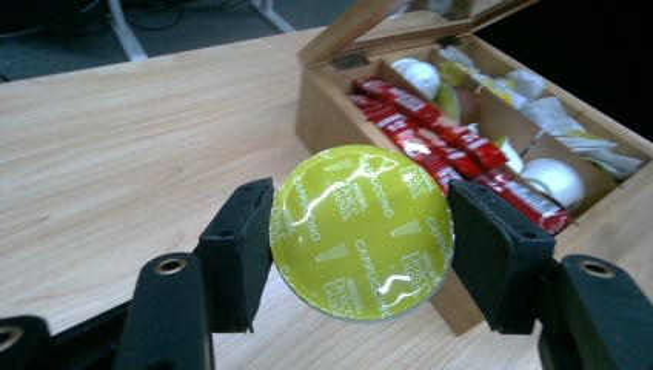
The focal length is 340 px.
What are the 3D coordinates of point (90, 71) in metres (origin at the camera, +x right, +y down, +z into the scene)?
(-0.247, -0.119, 0.347)

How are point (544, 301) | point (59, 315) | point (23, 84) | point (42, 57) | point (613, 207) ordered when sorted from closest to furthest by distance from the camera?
point (544, 301)
point (59, 315)
point (613, 207)
point (23, 84)
point (42, 57)

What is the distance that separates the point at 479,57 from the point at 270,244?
0.376m

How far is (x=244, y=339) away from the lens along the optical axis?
21.0 centimetres

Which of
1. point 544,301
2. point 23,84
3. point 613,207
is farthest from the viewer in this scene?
point 23,84

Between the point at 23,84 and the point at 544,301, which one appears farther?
the point at 23,84

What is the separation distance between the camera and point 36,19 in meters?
1.272

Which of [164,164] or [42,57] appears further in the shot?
[42,57]

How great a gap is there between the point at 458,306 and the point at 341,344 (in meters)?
0.082

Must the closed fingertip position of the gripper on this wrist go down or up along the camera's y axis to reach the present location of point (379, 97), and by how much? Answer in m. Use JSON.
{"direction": "up", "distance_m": 0.084}

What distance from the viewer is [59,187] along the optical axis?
10.05 inches

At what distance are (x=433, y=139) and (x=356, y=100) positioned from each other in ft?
0.269

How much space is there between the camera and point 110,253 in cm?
23.0

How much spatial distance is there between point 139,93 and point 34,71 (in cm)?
136.8

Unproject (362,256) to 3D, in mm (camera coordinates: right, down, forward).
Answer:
(9, 18, 83)

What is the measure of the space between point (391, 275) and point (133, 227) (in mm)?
227

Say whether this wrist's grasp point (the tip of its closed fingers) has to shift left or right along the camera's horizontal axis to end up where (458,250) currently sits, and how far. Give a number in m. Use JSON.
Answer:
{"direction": "right", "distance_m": 0.025}

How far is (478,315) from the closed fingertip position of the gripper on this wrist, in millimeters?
148

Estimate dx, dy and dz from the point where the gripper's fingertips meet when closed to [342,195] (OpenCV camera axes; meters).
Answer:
(-0.005, -0.005, -0.027)

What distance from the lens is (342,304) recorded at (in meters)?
0.080

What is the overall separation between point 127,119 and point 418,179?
12.35 inches

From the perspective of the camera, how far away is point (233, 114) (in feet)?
1.119

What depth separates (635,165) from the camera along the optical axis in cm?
27.8

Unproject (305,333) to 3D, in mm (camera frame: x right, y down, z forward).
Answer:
(-14, 97, 219)

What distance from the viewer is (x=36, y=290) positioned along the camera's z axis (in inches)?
8.17

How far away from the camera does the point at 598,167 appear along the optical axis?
10.53 inches

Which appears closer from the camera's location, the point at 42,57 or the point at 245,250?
the point at 245,250
